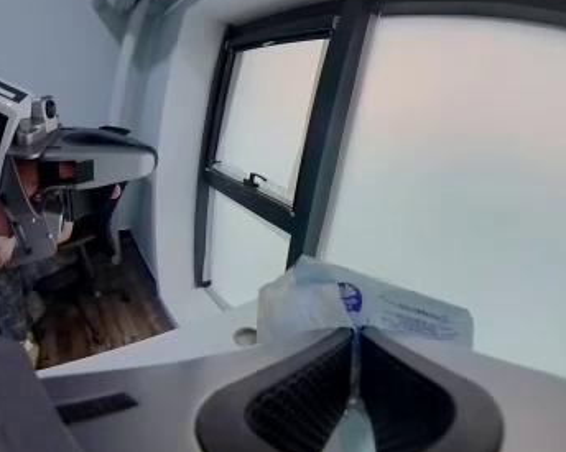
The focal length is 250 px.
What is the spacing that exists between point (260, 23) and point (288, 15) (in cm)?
22.0

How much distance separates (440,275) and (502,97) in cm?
53.8

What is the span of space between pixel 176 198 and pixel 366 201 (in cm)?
122.4

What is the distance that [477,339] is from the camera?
54.3 centimetres

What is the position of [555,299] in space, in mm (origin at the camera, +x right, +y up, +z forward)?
(667, -212, 377)

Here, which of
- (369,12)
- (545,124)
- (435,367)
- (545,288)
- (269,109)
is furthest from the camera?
(269,109)

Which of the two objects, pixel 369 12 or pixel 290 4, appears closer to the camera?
pixel 369 12

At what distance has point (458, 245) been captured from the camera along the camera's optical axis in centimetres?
57.3

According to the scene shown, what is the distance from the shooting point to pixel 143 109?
1.70 m

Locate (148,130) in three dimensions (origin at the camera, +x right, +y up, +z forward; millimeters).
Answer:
(-900, 595, 1566)

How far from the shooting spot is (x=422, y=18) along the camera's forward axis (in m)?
0.54

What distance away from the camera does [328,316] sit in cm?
11.5

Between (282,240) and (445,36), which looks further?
(282,240)

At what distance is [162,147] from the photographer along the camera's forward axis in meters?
1.39

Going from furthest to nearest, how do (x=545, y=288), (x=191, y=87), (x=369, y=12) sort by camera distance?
1. (x=191, y=87)
2. (x=369, y=12)
3. (x=545, y=288)

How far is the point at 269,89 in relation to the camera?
1.10m

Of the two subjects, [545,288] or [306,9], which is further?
[306,9]

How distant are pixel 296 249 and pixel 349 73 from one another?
664 millimetres

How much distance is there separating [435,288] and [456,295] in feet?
0.22

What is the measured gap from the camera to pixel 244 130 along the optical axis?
128.6cm

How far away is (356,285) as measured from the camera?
11.9 centimetres

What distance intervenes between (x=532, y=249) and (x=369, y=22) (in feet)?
2.92

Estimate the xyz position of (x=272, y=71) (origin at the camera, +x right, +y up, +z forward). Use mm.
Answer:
(-83, 716, 1070)
